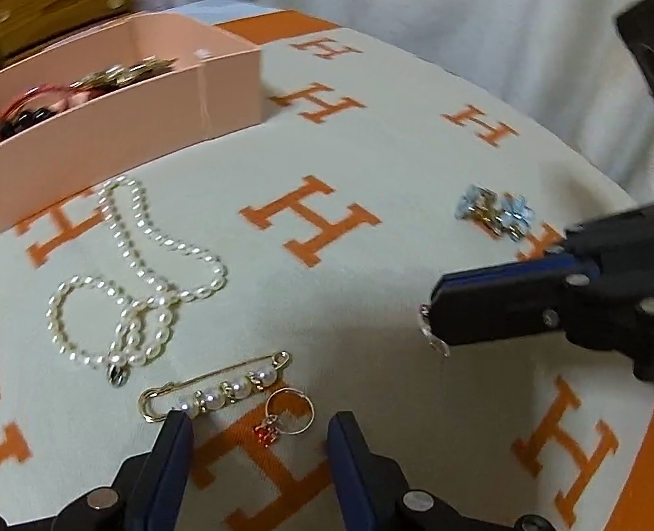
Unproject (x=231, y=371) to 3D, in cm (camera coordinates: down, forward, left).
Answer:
(3.6, 13.1, 3.2)

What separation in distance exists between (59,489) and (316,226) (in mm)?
146

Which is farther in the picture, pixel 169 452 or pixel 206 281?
pixel 206 281

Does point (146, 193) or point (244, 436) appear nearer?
point (244, 436)

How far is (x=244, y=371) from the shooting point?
13.2 centimetres

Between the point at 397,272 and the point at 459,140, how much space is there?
131 millimetres

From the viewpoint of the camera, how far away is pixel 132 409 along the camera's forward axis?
117mm

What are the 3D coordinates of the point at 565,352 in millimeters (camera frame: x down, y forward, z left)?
(34, 158, -110)

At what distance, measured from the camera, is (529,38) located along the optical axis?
0.317 metres

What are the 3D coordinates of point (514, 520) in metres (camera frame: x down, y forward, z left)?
(0.084, 0.111, -0.071)

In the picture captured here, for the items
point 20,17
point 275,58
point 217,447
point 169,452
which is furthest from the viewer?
point 20,17

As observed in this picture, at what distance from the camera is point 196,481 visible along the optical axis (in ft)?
0.348

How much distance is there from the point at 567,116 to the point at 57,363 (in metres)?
0.465

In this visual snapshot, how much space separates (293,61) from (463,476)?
0.988 ft

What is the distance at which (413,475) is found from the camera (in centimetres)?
11.8

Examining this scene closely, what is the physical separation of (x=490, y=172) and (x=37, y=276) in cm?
25.1

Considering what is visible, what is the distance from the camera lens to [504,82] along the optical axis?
41.0 centimetres

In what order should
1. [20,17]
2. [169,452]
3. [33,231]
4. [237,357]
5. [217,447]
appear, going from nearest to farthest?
[169,452], [217,447], [237,357], [33,231], [20,17]

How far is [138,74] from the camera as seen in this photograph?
0.698 feet

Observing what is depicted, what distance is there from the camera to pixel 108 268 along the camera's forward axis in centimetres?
15.1

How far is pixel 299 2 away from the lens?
54.5 centimetres

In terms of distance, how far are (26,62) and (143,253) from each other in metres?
0.192

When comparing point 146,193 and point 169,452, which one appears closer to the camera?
point 169,452
